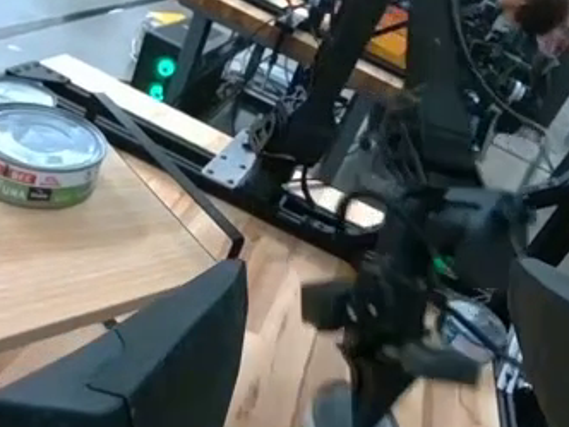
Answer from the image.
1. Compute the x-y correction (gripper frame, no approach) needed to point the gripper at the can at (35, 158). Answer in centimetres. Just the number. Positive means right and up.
-19.9, -4.4
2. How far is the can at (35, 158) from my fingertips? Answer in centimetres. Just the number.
31.2
